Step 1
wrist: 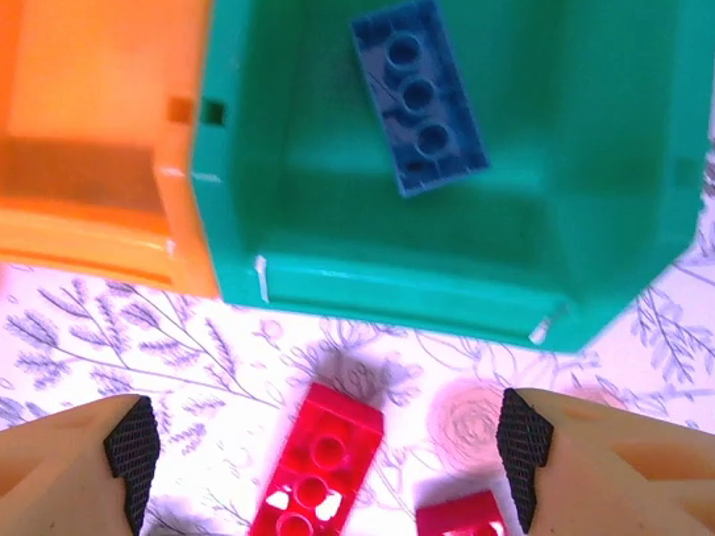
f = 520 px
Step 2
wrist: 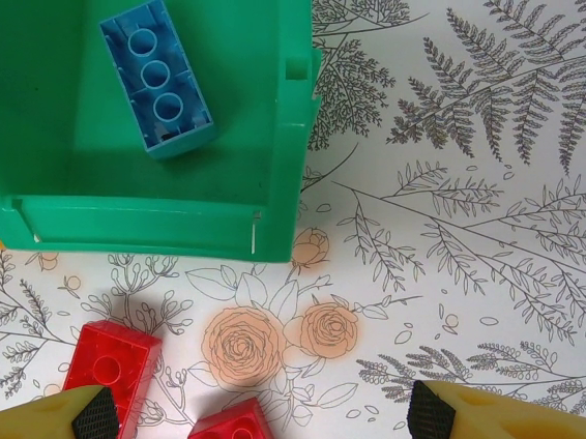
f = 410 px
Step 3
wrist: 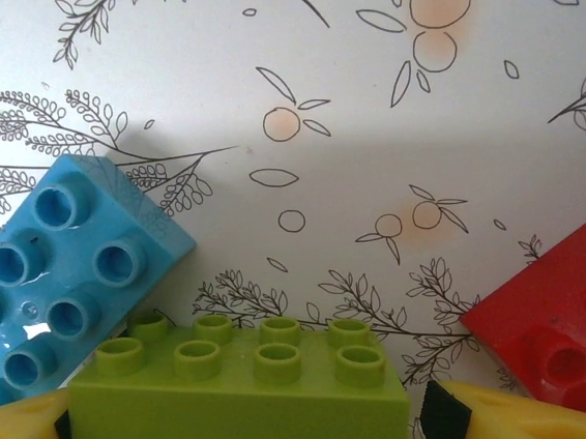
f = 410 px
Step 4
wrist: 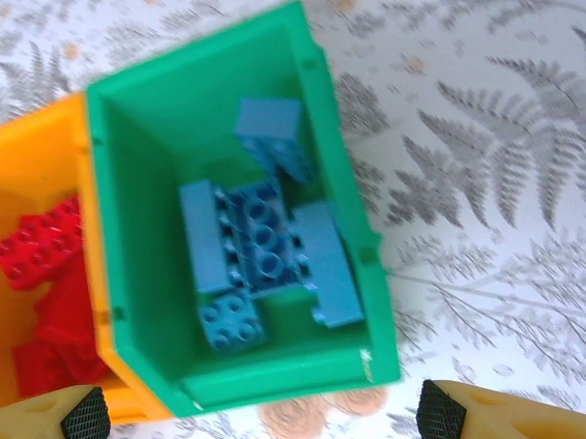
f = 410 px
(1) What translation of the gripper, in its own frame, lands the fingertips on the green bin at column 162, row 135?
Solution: Should be 2.4 in left, 1.1 in up and 7.6 in forward.
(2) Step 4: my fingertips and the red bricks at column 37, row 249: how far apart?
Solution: Close to 7.9 in.
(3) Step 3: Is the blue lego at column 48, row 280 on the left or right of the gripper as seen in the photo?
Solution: The blue lego at column 48, row 280? left.
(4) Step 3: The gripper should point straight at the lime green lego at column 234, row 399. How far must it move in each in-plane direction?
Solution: 0.2 in left and 0.7 in up, then it's aligned.
